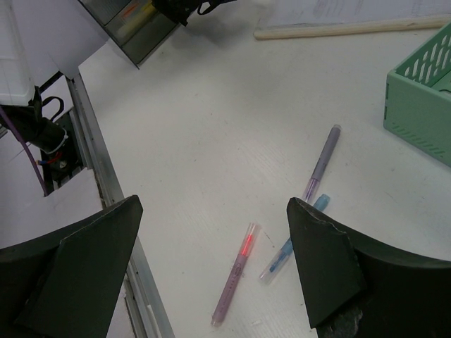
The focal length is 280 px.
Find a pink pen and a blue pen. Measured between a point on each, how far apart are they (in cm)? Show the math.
Pink pen: pixel (220, 313), depth ≈ 30.3 cm
Blue pen: pixel (282, 255), depth ≈ 30.5 cm
Difference across the image ≈ 9.5 cm
Depth difference = 30.5 - 30.3 = 0.2 cm
Straight-line distance = √(difference across the image² + depth difference²) = √(9.5² + 0.2²) = 9.5 cm
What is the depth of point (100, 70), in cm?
71.5
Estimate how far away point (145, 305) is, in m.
0.353
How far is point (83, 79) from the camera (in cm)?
73.1
